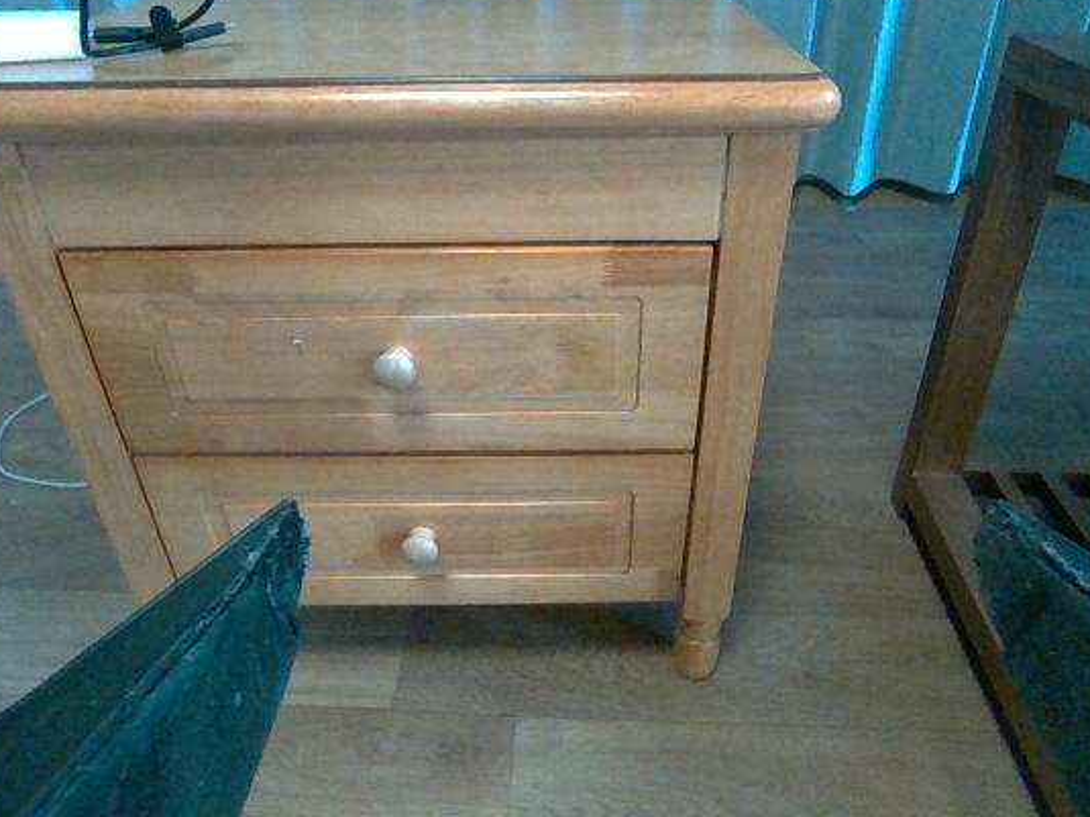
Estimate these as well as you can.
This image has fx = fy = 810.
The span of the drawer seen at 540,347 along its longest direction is 367 millimeters.
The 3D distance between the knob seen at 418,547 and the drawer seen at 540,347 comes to 176 millimeters.
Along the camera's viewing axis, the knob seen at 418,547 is 556 millimeters out.
